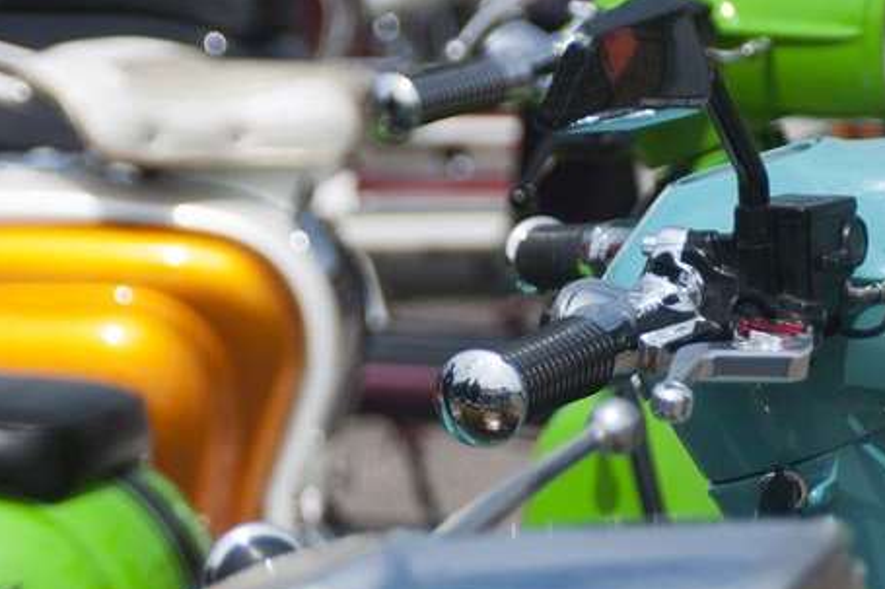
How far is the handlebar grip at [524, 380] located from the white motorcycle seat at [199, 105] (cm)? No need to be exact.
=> 151 centimeters
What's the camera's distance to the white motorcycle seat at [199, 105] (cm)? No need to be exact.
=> 314 centimeters
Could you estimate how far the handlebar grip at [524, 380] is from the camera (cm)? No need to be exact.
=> 167 centimeters
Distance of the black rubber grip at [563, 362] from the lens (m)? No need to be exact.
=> 1.69 meters
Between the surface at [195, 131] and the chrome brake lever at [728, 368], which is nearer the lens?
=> The chrome brake lever at [728, 368]
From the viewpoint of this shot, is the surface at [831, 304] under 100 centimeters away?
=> No
